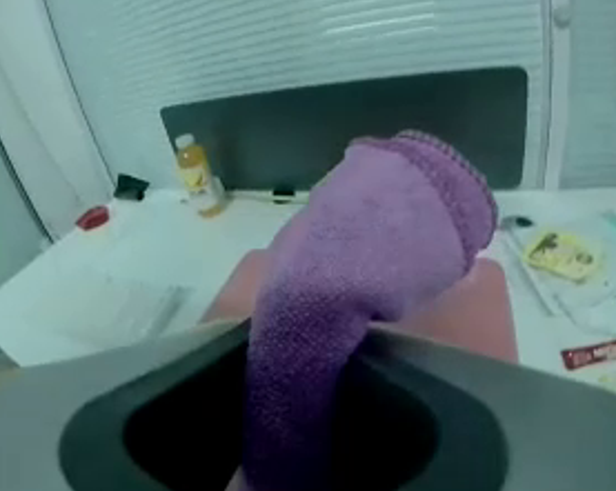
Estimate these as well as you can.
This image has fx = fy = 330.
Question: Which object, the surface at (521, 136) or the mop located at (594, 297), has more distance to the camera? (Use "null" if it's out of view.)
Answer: null

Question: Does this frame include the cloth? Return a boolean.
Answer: true

